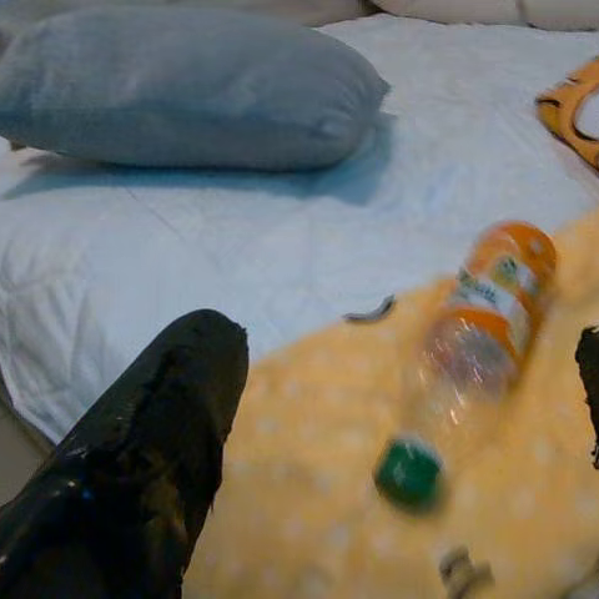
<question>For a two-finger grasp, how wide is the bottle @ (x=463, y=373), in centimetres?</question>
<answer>5.7 centimetres</answer>
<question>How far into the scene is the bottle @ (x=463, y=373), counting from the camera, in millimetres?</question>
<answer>278 millimetres</answer>
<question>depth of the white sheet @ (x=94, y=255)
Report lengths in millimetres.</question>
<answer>475 millimetres</answer>
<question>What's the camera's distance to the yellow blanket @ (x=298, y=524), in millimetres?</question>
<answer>253 millimetres</answer>
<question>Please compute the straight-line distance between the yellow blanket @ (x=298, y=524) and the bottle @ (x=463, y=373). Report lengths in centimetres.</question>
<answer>11.6 centimetres</answer>
